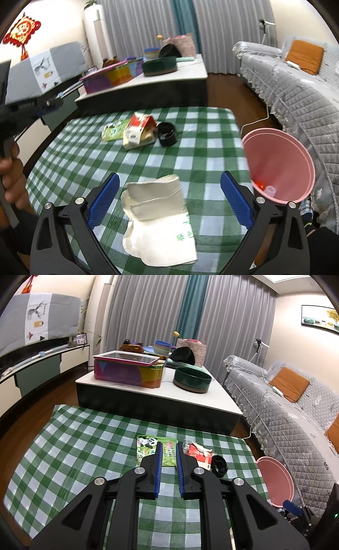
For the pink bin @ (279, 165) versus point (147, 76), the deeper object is point (147, 76).
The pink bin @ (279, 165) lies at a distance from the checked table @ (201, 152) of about 13.0 in.
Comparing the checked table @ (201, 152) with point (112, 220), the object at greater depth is the checked table @ (201, 152).
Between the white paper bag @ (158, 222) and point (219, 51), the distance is 89.4 in.
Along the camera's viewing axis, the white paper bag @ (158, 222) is 6.3 in out.
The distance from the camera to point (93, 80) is 17.3 in.
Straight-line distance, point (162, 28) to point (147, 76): 73.2 in.
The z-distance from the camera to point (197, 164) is 9.3 in.
